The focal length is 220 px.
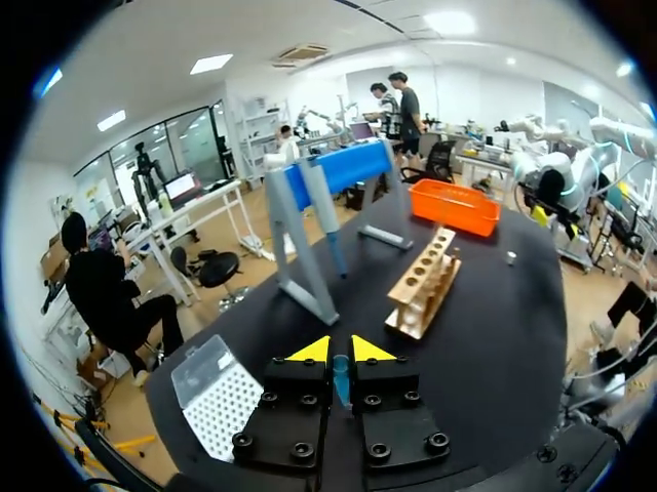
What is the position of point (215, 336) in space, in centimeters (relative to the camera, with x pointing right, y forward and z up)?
(-22.8, 33.5, -14.8)

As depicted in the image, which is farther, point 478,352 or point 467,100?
point 467,100

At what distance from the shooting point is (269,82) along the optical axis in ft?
11.820

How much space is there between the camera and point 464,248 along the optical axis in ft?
1.693

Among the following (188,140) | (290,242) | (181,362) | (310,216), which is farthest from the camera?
(188,140)

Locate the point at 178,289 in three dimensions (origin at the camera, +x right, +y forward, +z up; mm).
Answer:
(-1325, 1424, -273)

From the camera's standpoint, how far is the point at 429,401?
0.816 feet

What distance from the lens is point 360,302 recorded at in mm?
426

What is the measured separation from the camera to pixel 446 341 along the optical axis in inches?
12.76

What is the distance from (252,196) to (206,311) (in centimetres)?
264.0

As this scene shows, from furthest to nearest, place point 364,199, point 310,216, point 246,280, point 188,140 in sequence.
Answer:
point 188,140 → point 310,216 → point 246,280 → point 364,199

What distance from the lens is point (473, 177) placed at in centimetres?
242.0

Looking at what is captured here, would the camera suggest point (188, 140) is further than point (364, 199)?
Yes

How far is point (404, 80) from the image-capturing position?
2046 millimetres

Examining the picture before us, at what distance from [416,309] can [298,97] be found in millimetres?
5746

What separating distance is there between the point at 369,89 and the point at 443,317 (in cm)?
630.9

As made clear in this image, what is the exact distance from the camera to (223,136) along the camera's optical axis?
4.413m

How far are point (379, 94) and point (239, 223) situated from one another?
2633mm

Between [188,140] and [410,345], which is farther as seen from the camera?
[188,140]

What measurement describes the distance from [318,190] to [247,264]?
1.820 metres

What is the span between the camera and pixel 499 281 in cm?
40.6

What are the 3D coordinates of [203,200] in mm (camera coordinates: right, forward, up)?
(-1025, 1384, 426)

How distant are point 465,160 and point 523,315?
1620 millimetres
